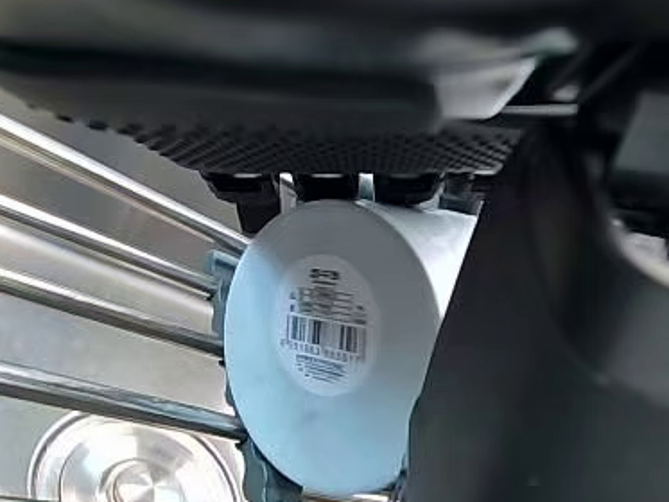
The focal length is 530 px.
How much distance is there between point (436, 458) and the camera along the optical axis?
6.8 centimetres

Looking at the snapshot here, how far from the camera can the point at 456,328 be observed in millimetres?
65

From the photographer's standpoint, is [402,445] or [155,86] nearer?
[155,86]

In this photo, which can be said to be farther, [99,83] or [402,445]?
[402,445]

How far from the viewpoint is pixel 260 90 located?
0.054 m

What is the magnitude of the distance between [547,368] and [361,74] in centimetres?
3.3

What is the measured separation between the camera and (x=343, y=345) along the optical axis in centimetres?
11.2

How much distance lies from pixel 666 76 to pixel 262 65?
3.6 cm

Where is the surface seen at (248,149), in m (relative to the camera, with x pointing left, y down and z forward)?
(0.011, -0.013, 0.074)

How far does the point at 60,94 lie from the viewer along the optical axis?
0.187ft

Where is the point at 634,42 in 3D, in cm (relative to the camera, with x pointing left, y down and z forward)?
(-2.6, -1.8, 4.9)

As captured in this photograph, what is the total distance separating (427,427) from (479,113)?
4.1cm

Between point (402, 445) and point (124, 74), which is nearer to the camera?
point (124, 74)

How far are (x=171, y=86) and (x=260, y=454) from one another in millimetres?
96

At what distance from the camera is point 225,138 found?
2.73 inches

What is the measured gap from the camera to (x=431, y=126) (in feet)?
0.194

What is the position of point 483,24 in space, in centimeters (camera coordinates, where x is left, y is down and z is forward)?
(-1.3, -1.9, 4.8)

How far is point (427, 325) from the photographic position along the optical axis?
0.093m

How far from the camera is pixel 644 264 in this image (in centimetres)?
4.4

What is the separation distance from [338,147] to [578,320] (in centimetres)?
3.7
